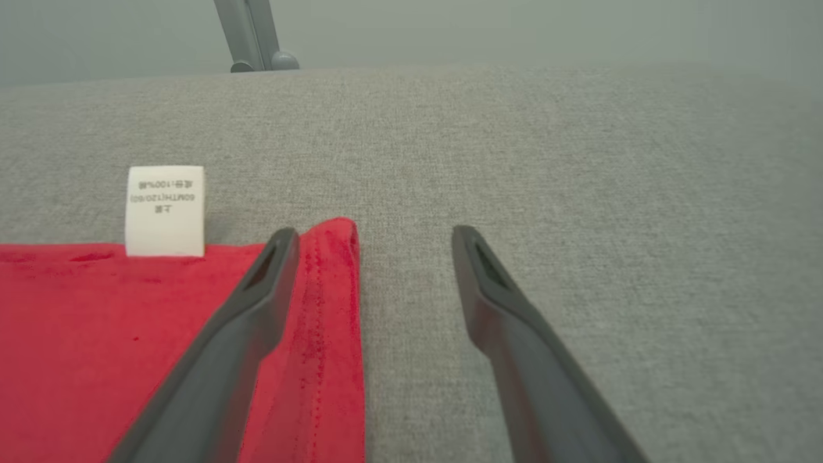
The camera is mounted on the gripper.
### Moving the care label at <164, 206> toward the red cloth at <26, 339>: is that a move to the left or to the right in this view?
Left.

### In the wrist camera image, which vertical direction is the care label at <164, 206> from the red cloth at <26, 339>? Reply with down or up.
Up.

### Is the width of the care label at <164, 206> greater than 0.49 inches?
Yes.

